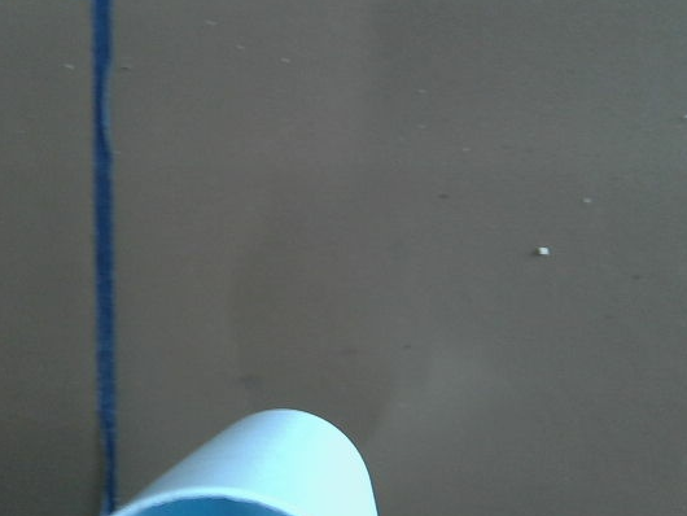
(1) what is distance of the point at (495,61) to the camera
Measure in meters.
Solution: 0.224 m
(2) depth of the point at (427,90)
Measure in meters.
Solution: 0.231 m
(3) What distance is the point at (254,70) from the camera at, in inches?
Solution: 9.8 in
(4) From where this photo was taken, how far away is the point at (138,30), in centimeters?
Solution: 26.0 cm
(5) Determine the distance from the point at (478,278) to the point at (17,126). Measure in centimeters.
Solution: 22.3 cm
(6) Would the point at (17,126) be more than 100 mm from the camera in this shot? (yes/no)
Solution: yes
